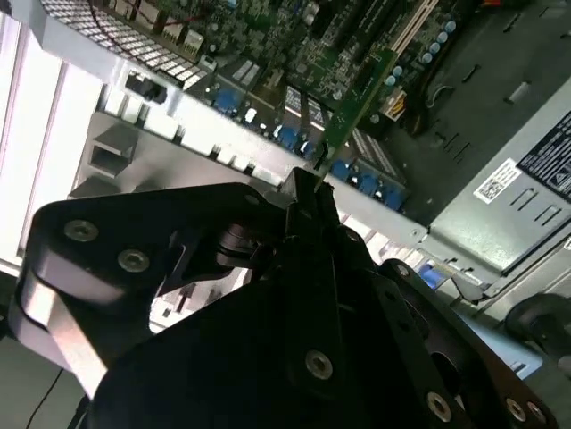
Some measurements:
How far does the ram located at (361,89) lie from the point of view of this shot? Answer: Approximately 16 centimeters
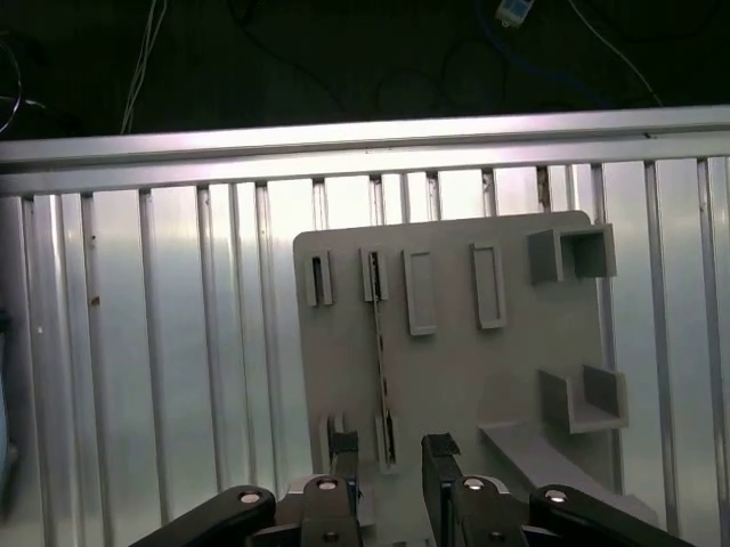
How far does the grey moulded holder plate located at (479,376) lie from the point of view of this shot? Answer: Approximately 31 centimeters
